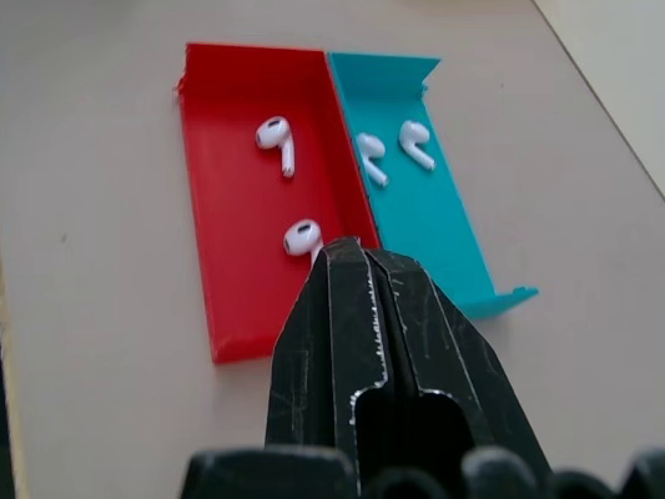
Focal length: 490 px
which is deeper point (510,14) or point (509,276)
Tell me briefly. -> Between point (510,14) and point (509,276), the greater distance from the camera belongs to point (510,14).
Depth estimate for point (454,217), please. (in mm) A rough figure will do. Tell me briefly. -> The camera is separated from point (454,217) by 279 mm.
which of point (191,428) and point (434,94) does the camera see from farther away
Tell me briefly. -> Given point (191,428) and point (434,94), the farther one from the lens is point (434,94).
